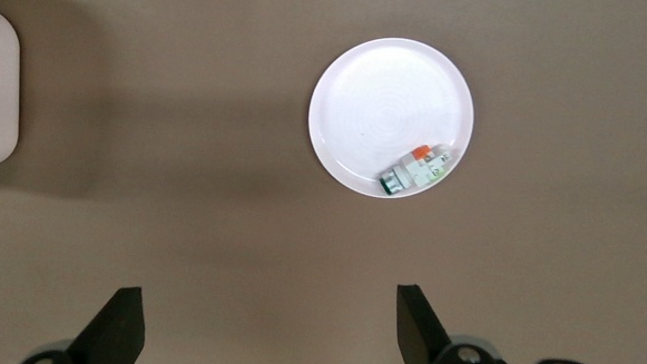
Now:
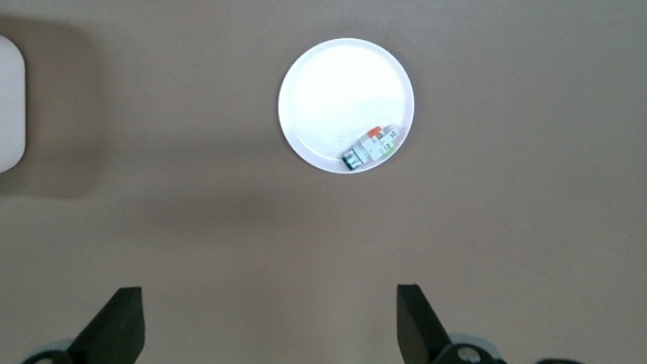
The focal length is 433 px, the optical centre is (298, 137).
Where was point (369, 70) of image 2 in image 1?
[421, 78]
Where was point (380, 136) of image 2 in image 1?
[428, 159]
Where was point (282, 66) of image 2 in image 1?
[317, 65]
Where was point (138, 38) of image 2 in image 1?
[150, 21]
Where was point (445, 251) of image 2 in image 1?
[491, 293]
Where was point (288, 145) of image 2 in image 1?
[317, 158]
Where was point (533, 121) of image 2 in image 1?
[616, 153]
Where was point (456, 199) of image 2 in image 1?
[510, 236]
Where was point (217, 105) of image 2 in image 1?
[237, 106]
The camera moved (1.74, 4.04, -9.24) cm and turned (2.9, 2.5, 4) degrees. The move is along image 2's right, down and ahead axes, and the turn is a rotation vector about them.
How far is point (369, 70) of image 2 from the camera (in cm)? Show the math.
In image 1: (421, 78)
Lens distortion: small
Without the rotation = (421, 78) rotated by (-2.9, -2.5, -4) degrees = (397, 93)
Shift in x = 397 − 369 = 28 px
Pixels from centre = 397 − 298 = 99 px
Depth = (focal length × move right − pixels from centre × move ahead) ÷ shift = (433 × 1.74 − 99 × (-9.24)) ÷ 28 = (753.42 − (-914.76)) ÷ 28 = 1668.18 ÷ 28 = 59.6 cm
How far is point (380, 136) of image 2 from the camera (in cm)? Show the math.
In image 1: (428, 159)
Lens distortion: small
Without the rotation = (428, 159) rotated by (-2.9, -2.5, -4) degrees = (410, 172)
Shift in y = 172 − 136 = 36 px
Pixels from centre = 172 − 137 = 35 px
Depth = (focal length × move down − pixels from centre × move ahead) ÷ shift = (433 × 4.04 − 35 × (-9.24)) ÷ 36 = (1749.32 − (-323.4)) ÷ 36 = 2072.72 ÷ 36 = 57.6 cm
